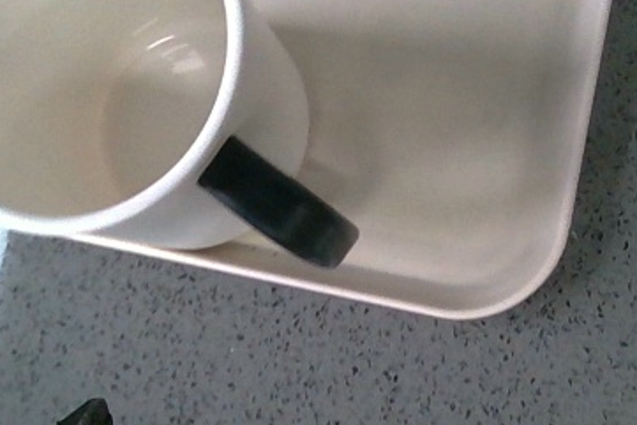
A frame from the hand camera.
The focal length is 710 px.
Input: will need to grip the handle, how wide is it
Measure in m.
Output: 0.016
Input: So how far away from us is the handle in this picture (m)?
Output: 0.179
Input: Between the mug seen at column 108, row 90 and the handle seen at column 265, row 196, what's the distance (m)?
Output: 0.121
